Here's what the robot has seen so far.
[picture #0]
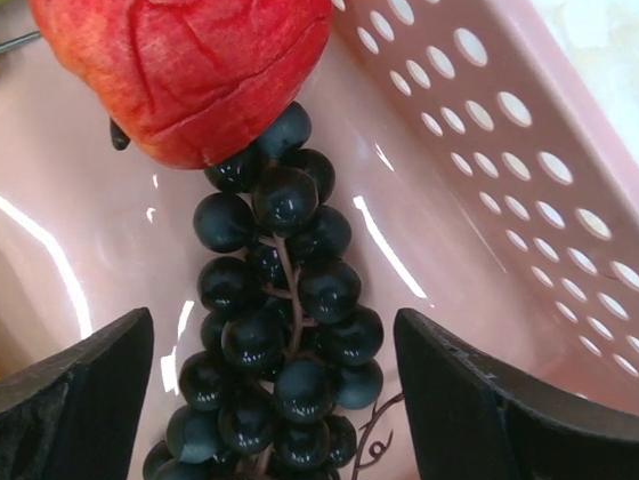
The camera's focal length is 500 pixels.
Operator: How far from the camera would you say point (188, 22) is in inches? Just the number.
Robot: 3.8
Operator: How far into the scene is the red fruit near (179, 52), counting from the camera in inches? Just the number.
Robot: 3.8
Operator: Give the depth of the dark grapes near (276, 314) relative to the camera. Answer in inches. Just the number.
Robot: 5.9
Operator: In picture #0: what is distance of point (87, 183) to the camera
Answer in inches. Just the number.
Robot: 6.4
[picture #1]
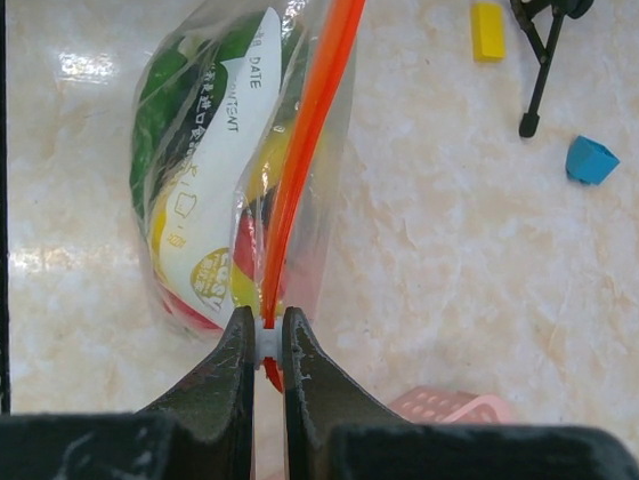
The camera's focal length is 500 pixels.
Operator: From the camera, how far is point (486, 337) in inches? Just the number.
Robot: 17.7
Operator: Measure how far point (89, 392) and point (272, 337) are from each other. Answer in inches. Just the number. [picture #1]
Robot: 10.8
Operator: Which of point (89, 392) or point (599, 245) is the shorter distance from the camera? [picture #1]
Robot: point (89, 392)
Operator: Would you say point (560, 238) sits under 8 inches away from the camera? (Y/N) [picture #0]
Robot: Y
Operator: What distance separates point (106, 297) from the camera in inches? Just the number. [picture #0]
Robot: 6.7
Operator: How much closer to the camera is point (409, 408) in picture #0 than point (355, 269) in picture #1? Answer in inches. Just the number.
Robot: 10.9
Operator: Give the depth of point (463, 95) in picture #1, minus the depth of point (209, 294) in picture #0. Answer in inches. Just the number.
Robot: 12.3
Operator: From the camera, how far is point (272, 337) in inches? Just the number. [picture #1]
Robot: 4.7
